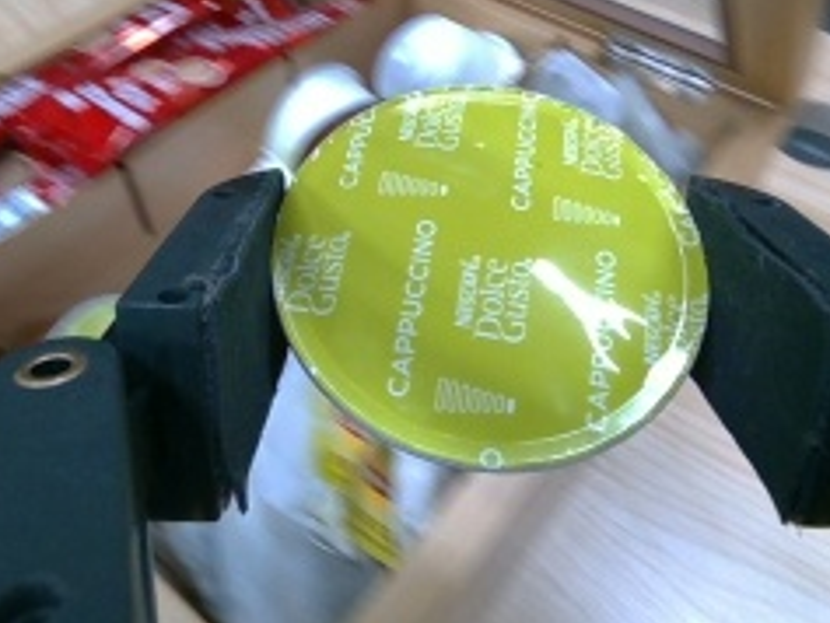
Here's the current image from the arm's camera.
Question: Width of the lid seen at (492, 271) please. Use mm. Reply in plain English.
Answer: The breadth of the lid seen at (492, 271) is about 47mm.

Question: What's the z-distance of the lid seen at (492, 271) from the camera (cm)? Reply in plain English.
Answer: Along the camera's viewing axis, the lid seen at (492, 271) is 8.2cm out.

